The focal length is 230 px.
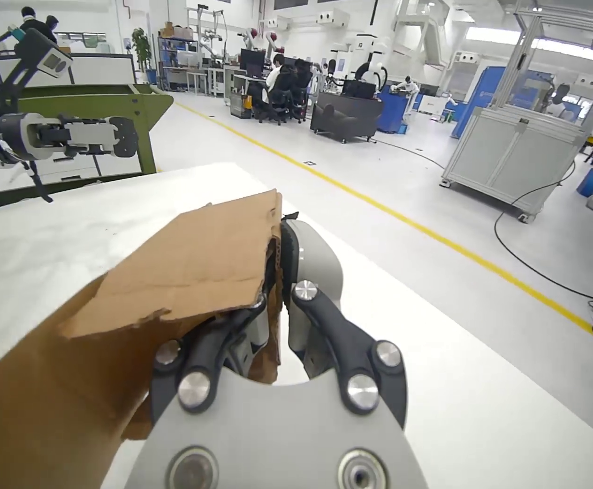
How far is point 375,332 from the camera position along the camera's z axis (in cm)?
29.6

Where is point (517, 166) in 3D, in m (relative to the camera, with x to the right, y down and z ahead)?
(2.191, -0.767, 2.170)

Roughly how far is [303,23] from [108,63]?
751.7 cm

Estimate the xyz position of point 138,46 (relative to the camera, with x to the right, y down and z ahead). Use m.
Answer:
(-3.965, -4.971, 5.066)

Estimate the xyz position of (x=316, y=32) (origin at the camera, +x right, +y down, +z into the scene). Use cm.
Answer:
(59.1, -623.8, 624.4)

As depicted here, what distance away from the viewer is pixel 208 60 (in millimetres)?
5386

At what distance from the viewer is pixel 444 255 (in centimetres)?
156.6

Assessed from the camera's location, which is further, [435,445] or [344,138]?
[344,138]

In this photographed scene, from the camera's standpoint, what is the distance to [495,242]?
1.83 m

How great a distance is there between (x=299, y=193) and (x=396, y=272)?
1.04 metres

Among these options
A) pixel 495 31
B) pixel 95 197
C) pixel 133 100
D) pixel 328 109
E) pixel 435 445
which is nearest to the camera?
pixel 435 445

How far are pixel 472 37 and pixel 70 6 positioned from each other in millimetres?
9836

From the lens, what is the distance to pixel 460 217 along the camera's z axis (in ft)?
6.91

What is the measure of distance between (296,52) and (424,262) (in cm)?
802.5

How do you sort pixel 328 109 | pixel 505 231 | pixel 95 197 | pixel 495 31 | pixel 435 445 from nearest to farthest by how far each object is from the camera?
pixel 435 445
pixel 95 197
pixel 505 231
pixel 328 109
pixel 495 31

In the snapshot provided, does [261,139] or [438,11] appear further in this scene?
[438,11]

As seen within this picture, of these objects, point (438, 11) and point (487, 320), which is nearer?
point (487, 320)

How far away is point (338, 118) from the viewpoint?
352.5cm

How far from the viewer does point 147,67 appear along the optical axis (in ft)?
17.47

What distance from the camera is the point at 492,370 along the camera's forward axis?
0.895ft

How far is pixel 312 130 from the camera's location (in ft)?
13.36

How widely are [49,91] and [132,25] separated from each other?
25.273ft

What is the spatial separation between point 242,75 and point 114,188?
481.2 cm
